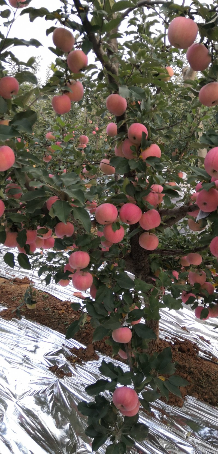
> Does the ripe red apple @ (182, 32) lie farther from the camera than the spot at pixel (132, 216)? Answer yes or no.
No.
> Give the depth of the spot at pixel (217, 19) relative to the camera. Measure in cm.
Approx. 86.6 centimeters.
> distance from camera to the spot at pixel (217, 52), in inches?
Approx. 35.6 inches.
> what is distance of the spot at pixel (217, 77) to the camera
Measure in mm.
Approx. 930 millimeters.
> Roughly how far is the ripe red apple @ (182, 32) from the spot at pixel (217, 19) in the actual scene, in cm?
Approx. 9.4 centimeters.
